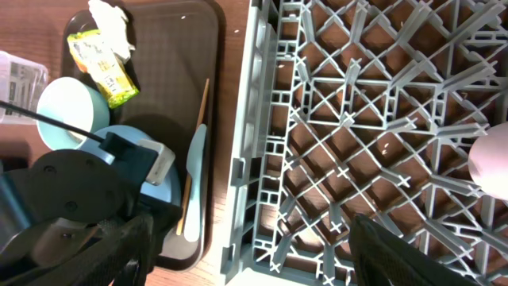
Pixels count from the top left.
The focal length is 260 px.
1. Is the light blue cup at <167, 191> still farther away than 4 inches along the line the tool tip is pointing? (Y/N)
Y
2. How far across, left or right, is the light blue cup at <167, 191> from the jaws (inches)? Just the number. Positive means right.
-4.8
